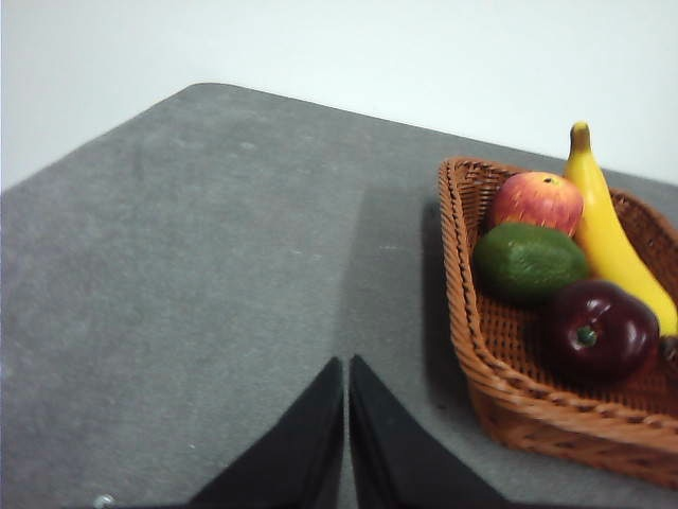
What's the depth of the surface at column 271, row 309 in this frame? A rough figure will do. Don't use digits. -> Three hundred ten millimetres
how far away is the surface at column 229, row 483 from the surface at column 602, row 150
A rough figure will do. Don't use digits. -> Seven hundred seventy-nine millimetres
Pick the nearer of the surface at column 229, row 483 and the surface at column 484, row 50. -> The surface at column 229, row 483
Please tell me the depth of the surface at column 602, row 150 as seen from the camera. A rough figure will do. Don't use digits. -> Seven hundred sixteen millimetres
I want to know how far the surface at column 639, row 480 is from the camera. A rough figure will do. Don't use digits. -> Two hundred fifty-four millimetres
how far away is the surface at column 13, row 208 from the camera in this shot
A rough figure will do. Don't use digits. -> Three hundred forty-five millimetres
